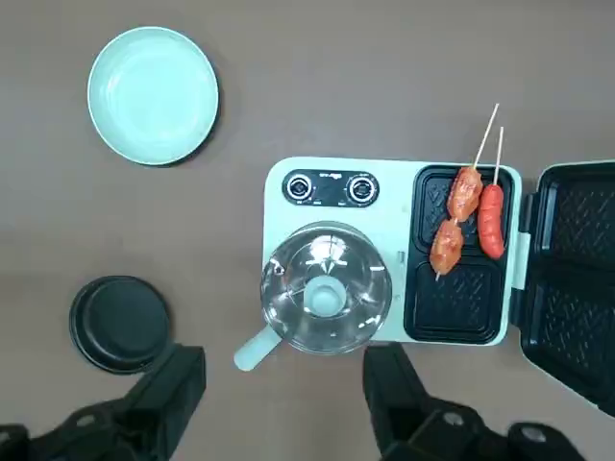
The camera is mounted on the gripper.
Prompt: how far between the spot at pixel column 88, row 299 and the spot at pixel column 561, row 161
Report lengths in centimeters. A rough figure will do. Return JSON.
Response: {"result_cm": 77}

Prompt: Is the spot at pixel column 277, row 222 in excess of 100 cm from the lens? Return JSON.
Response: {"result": false}

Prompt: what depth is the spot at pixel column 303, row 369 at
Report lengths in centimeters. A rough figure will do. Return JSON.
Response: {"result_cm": 60}

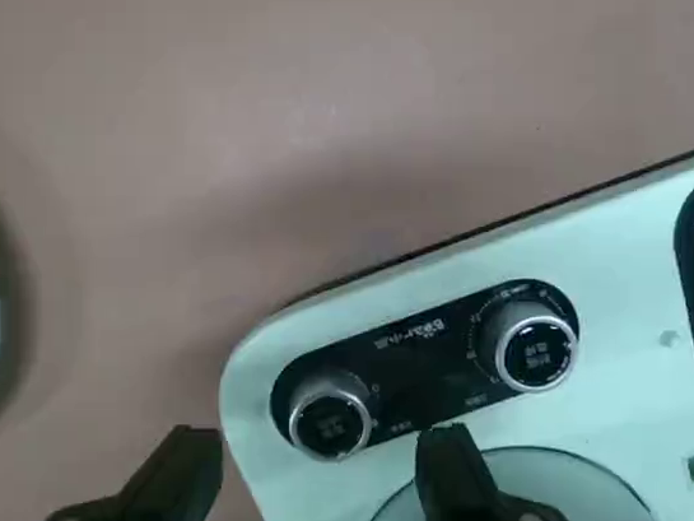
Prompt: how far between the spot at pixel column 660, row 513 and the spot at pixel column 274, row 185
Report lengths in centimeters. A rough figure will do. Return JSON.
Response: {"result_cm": 24}

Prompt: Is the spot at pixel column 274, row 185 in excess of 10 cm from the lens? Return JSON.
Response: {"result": true}

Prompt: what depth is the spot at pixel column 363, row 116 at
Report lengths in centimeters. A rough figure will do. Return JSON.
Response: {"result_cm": 24}

